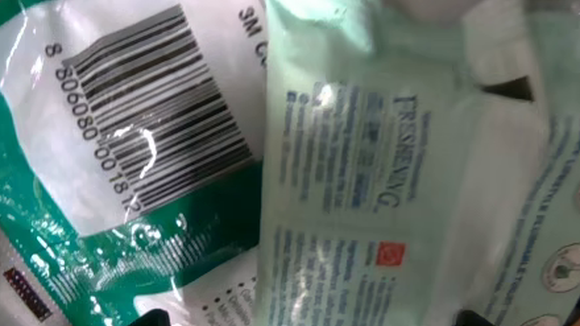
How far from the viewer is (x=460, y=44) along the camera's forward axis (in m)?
0.080

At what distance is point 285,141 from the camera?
0.257 ft

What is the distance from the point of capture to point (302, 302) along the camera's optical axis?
87 millimetres

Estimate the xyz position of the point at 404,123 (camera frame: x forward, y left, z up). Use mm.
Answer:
(74, -20, 7)

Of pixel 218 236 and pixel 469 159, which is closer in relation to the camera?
pixel 469 159

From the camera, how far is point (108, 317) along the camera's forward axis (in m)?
0.111

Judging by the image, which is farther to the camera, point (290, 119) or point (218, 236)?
point (218, 236)

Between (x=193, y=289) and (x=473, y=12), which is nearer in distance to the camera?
(x=473, y=12)

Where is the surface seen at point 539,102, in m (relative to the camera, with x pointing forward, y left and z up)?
(0.073, -0.044, 0.011)

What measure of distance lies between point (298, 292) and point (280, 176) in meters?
0.025

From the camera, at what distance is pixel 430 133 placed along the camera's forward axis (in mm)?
74

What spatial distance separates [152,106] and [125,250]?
3.6 cm

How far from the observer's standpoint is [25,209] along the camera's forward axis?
0.103 m

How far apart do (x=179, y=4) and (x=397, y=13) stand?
0.145 ft

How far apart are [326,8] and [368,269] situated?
5.0 centimetres

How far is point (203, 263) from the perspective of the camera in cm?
10.4

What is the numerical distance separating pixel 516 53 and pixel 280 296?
0.065m

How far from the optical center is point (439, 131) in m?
0.074

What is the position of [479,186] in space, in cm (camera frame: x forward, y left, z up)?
(7.7, -3.5, -0.4)

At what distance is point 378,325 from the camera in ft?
0.287

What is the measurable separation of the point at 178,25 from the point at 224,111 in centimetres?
2.0
